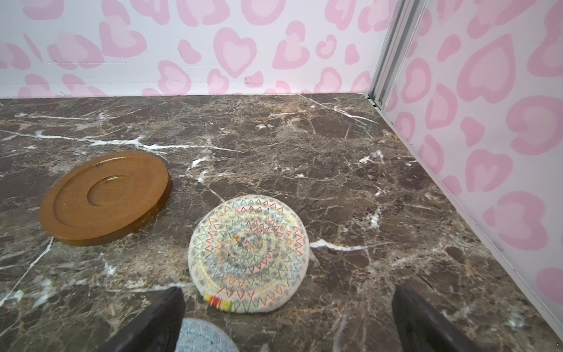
Prompt: Along the viewing direction, how far away is the spot at pixel <423, 319>?
Response: roughly 73 millimeters

Prompt: For my depth test, please say which of the spot at pixel <94, 340> and the spot at pixel <221, 69> is the farther object.
Response: the spot at pixel <221, 69>

Prompt: What's the depth of the spot at pixel <71, 179> in this frame?
Response: roughly 233 millimeters

Prompt: Tell me the distance from the viewpoint to the spot at pixel <254, 300>.
Response: roughly 167 millimeters

